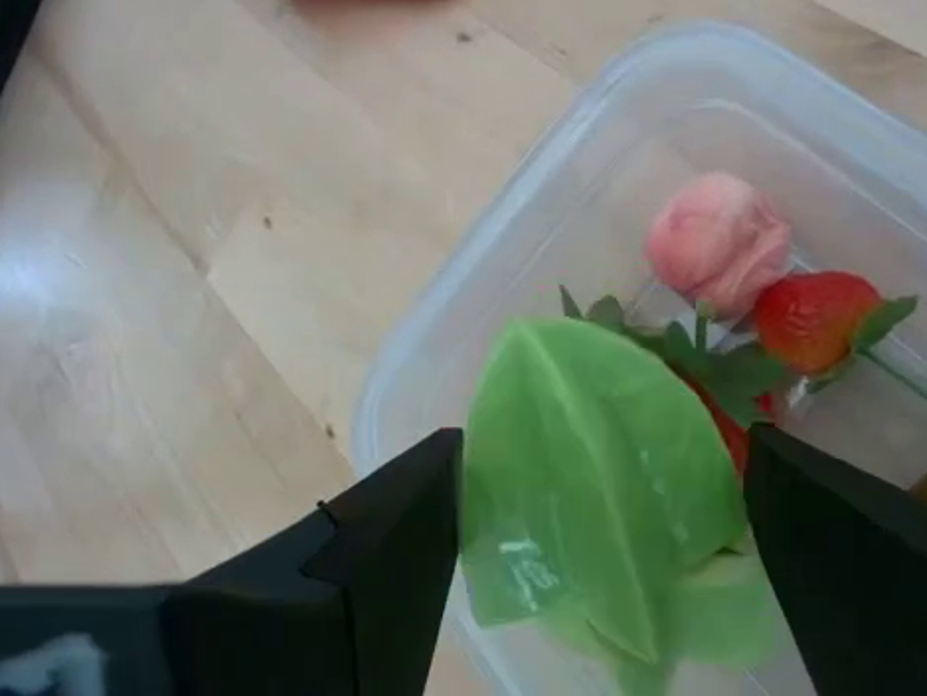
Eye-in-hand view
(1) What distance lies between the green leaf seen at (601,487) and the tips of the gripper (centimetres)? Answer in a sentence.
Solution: Right now, the green leaf seen at (601,487) is 1.9 centimetres from the gripper tips.
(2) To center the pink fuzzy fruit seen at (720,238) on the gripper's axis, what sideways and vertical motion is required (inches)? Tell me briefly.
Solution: You'd move 1.2 inches to the right and 1.1 inches up.
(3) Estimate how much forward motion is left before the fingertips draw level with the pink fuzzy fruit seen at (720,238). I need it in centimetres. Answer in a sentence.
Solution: The approach depth from the fingertips to the pink fuzzy fruit seen at (720,238) is about 4.7 centimetres.
